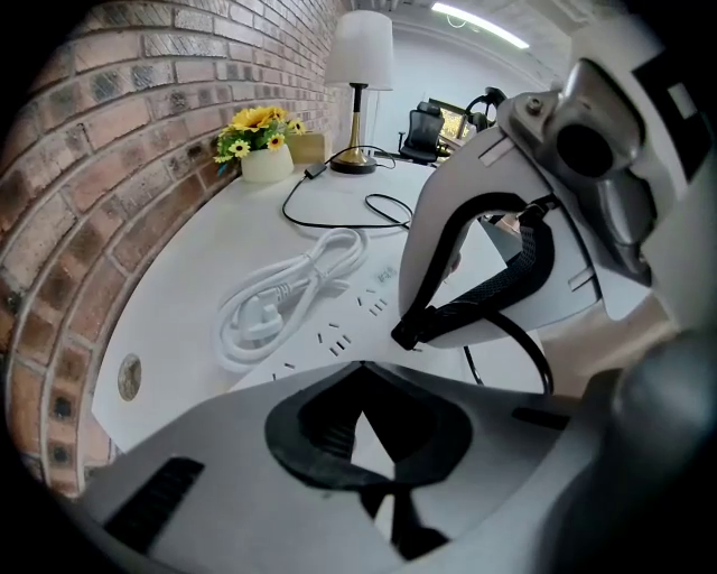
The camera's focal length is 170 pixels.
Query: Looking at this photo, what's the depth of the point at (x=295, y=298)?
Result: about 14.8 centimeters
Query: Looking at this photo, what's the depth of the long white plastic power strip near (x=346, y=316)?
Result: about 12.6 centimeters
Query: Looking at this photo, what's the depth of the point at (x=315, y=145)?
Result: about 38.6 centimeters
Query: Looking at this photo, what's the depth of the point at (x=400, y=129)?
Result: about 242.4 centimeters
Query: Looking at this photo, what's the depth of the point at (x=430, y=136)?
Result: about 190.3 centimeters
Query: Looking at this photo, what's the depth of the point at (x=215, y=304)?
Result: about 15.3 centimeters
